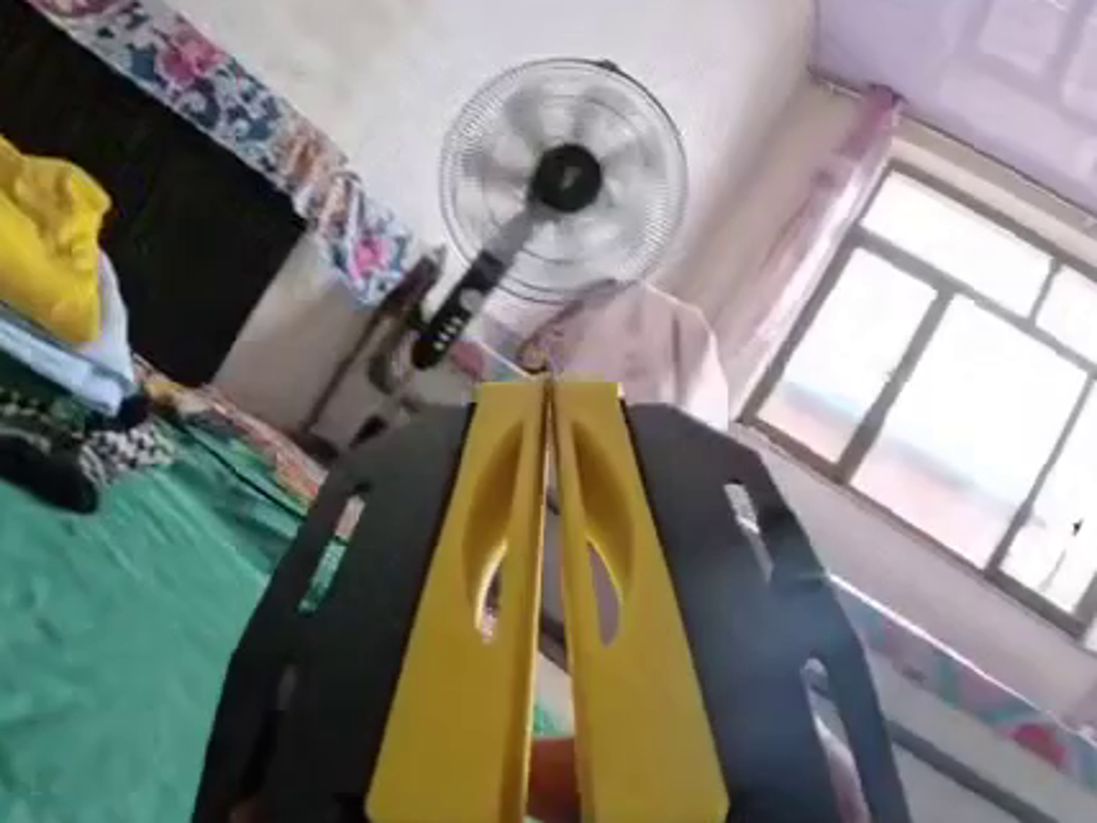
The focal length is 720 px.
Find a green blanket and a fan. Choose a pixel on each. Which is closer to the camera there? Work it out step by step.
Green blanket: pixel (14, 693), depth: about 51.4 cm
Fan: pixel (560, 180), depth: about 177.6 cm
Depths: 51.4 < 177.6
Answer: green blanket
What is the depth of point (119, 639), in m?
0.699
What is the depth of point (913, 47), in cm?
418.9
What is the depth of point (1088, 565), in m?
4.228
